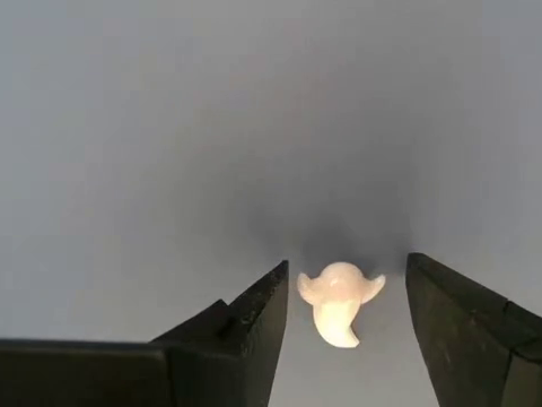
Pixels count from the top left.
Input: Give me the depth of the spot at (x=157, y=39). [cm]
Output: 10.6 cm
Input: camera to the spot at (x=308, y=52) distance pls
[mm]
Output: 103 mm
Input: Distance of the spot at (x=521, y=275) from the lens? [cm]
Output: 11.5 cm
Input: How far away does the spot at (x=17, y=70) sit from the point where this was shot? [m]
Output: 0.113 m
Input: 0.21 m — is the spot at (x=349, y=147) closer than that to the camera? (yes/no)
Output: yes
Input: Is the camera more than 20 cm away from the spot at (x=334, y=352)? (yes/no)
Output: no
